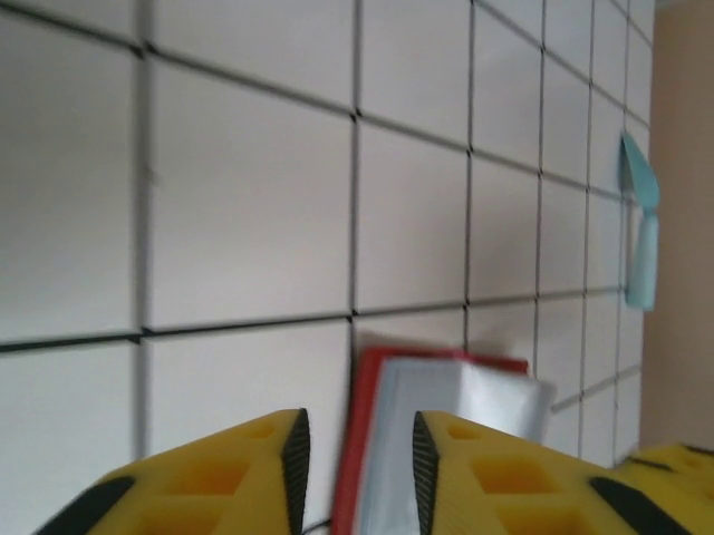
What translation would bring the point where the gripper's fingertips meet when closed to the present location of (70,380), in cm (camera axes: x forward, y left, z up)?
(4.7, 9.3, -0.1)

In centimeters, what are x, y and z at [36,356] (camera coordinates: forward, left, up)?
(13.4, 9.8, -2.6)

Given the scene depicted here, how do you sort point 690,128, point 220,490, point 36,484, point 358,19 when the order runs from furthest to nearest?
1. point 690,128
2. point 358,19
3. point 36,484
4. point 220,490

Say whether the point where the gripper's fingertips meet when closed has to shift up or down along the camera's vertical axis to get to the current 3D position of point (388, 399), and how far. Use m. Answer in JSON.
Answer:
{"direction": "down", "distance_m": 0.037}

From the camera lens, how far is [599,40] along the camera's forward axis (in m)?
0.431

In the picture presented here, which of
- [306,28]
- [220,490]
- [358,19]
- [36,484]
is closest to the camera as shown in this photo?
[220,490]

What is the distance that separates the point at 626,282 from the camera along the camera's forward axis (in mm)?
504

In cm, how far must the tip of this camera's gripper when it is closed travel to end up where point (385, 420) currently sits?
15.5

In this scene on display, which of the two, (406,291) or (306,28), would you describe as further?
(406,291)

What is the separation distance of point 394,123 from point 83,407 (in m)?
0.191

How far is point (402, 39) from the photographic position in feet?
0.786

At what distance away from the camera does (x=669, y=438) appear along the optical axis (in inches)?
22.83

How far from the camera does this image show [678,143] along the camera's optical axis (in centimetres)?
57.6

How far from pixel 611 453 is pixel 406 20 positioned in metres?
0.497

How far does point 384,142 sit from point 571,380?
307 mm

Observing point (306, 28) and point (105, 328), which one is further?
point (306, 28)

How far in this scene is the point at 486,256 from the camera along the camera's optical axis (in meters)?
0.304

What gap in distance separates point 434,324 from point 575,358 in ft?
0.727

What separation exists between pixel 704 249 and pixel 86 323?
0.675 m

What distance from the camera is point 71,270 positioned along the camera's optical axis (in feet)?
0.459

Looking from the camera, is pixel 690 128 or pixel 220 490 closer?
pixel 220 490

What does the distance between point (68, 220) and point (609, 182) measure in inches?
19.17

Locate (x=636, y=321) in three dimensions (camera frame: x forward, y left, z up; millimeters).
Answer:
(536, -345, -63)

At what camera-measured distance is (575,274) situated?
0.406 metres

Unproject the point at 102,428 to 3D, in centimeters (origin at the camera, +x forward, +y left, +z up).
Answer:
(14.7, 8.5, -5.3)

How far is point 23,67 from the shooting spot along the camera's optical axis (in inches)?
5.12

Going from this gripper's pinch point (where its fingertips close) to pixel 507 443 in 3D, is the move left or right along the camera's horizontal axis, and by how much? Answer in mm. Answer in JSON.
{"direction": "right", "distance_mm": 24}
